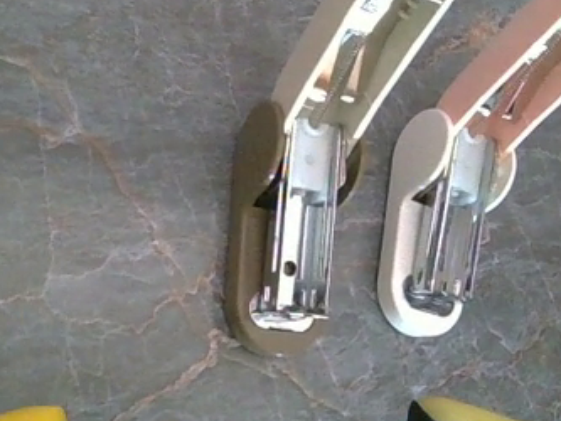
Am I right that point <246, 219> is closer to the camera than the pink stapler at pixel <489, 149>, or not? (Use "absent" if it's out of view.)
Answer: Yes.
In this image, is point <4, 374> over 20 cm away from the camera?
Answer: No.
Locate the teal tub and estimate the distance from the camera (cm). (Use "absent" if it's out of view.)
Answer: absent
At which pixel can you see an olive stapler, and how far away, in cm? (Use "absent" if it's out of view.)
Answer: <312, 175>, 18 cm
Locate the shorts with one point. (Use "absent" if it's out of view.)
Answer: absent
